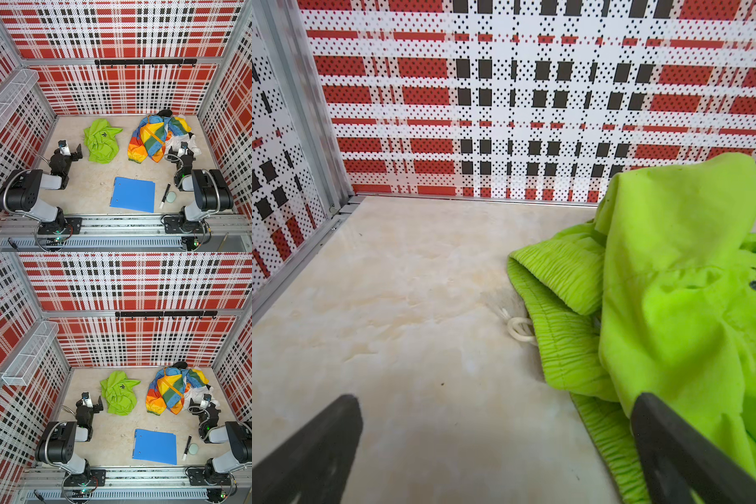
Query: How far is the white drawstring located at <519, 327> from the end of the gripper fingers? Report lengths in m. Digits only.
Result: 0.173
